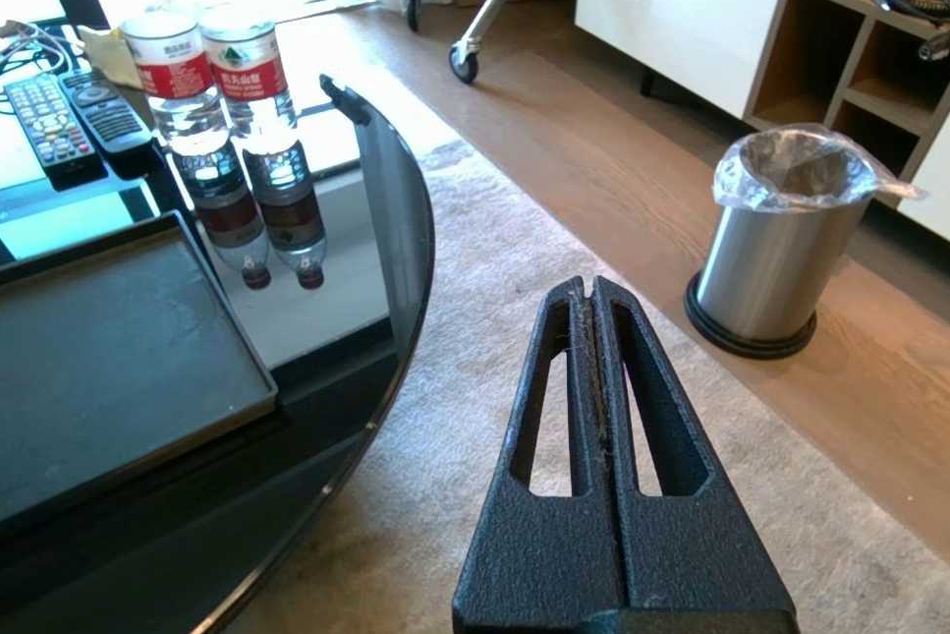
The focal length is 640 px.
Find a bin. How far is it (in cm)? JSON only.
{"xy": [772, 245], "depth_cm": 94.2}
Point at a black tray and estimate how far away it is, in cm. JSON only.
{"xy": [70, 364], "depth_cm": 46.5}
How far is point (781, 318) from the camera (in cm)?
104.6
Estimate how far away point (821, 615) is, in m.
0.803
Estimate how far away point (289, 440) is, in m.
0.436
